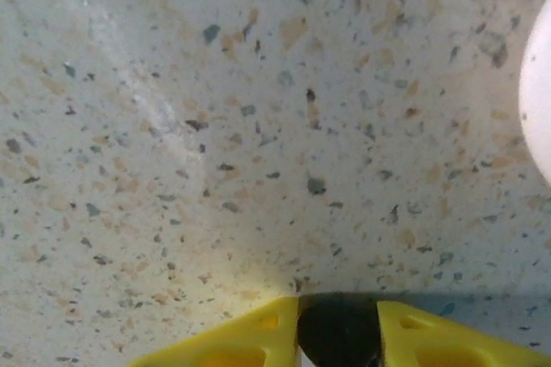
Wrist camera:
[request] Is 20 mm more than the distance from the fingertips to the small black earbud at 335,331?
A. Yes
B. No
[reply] A
